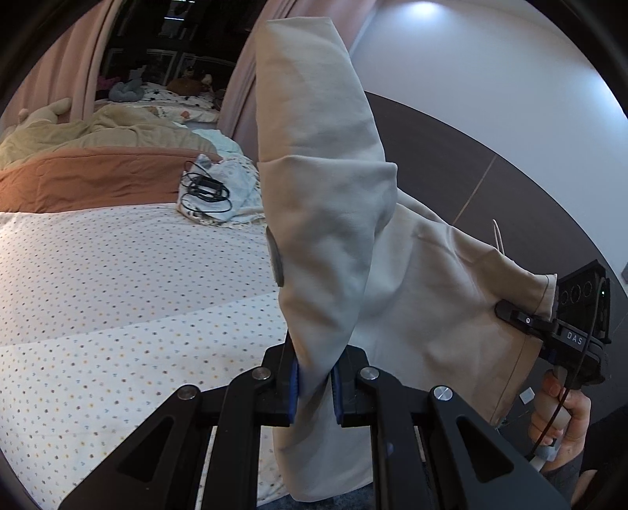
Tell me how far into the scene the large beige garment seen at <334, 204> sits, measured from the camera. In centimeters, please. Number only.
7.7

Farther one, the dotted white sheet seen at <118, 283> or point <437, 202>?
point <437, 202>

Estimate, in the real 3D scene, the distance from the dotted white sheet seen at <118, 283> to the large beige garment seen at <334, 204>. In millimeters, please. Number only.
548

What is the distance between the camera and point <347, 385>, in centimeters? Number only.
7.5

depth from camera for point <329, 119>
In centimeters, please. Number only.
7.4

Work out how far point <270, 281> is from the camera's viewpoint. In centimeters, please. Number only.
61.8

